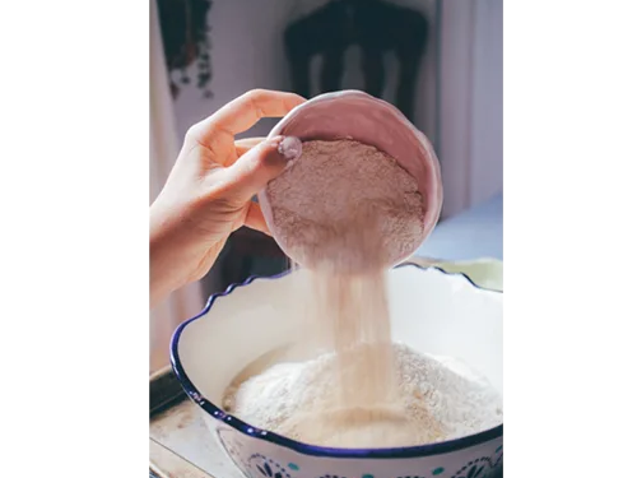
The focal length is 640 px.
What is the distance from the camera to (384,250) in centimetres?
46

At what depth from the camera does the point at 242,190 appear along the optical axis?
16.7 inches

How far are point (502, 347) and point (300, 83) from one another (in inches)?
10.4

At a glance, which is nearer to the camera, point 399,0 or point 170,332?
point 399,0

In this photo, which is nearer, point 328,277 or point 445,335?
point 328,277

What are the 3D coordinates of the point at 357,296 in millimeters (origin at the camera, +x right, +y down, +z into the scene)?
(29, 42, 474)

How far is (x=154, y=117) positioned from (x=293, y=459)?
25 cm

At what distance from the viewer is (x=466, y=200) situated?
0.50 m

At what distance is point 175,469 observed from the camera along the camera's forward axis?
1.39ft

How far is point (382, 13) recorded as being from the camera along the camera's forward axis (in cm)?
42

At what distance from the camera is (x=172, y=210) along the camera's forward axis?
444 mm

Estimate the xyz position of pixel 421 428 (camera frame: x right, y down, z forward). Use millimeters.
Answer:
(66, 122, 414)

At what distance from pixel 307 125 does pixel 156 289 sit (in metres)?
0.16

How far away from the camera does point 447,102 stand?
44 cm

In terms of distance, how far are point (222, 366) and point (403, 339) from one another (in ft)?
0.55

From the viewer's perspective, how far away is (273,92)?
0.45 meters

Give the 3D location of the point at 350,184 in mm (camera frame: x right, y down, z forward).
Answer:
(23, -39, 458)

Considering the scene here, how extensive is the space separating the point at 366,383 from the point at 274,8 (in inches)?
10.4

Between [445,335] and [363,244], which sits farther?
[445,335]

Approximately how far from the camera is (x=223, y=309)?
0.53m

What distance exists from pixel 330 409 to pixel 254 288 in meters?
0.16
